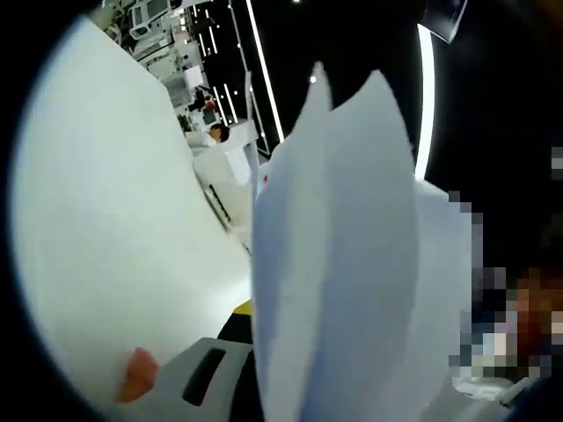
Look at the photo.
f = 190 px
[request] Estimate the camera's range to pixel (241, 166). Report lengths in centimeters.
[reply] 104.7 cm
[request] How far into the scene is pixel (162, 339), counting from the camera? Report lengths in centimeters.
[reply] 6.7 cm
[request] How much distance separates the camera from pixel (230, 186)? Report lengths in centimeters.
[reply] 76.2 cm
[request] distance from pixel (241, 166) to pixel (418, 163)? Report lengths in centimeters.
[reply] 176.3 cm
